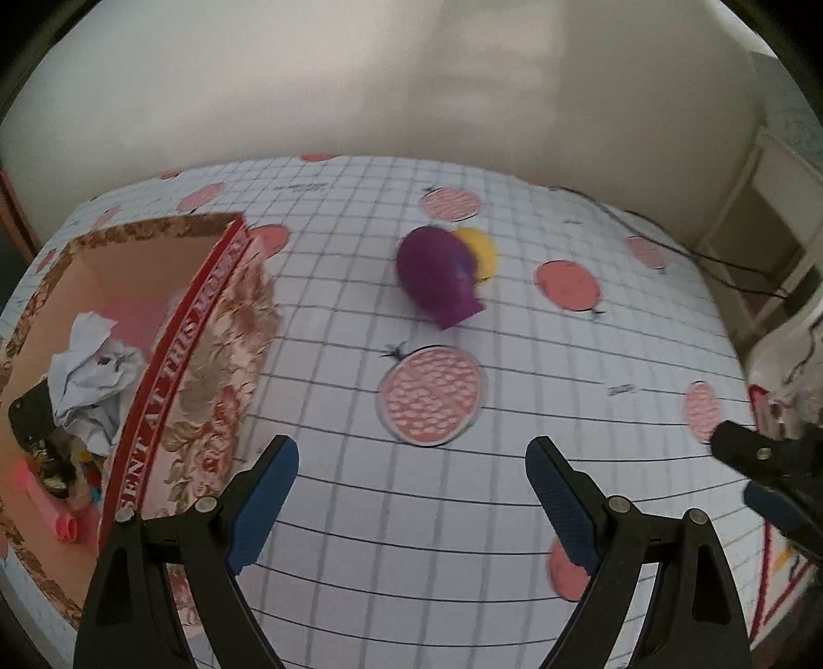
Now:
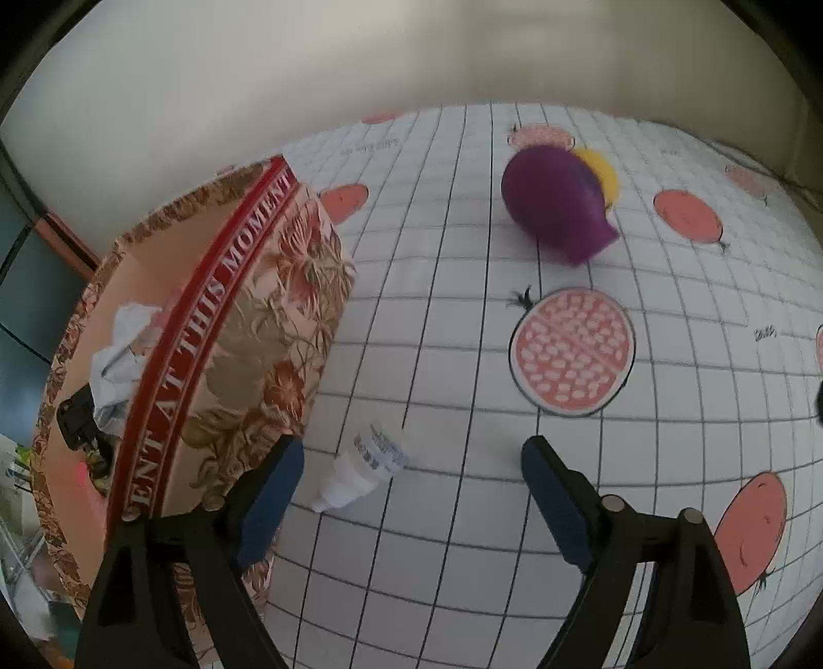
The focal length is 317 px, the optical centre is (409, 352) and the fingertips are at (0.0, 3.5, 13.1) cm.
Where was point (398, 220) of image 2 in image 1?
[309, 269]
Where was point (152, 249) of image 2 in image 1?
[102, 258]
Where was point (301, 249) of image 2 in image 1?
[248, 294]
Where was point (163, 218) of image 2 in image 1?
[121, 233]
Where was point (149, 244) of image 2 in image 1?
[101, 252]
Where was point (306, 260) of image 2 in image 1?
[250, 304]
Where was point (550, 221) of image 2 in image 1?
[427, 292]
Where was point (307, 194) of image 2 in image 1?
[256, 248]
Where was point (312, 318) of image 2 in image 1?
[249, 352]
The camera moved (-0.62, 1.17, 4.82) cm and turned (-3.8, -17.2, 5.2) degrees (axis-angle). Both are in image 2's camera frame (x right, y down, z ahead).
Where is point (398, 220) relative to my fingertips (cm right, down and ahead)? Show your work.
Match in image 1: (309, 269)
Lens distortion: too large to triangulate
Depth by eye ~ 21.2 cm
Right of the camera ~ -0.8 cm
Down from the camera ~ -9.4 cm
Offset = (right, down, depth) - fingertips = (-0.8, -9.4, 21.2) - (0.0, 3.5, 13.1) = (-0.8, -12.9, 8.1) cm
Is that point where the fingertips would close? no
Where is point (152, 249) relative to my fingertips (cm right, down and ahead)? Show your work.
Match in image 1: (102, 258)
Lens distortion: too large to triangulate
Depth by eye ~ 18.8 cm
Right of the camera ~ -21.4 cm
Down from the camera ~ -8.6 cm
Offset = (right, down, depth) - fingertips = (-21.4, -8.6, 18.8) - (0.0, 3.5, 13.1) = (-21.4, -12.1, 5.7) cm
Is that point where the fingertips would close? no
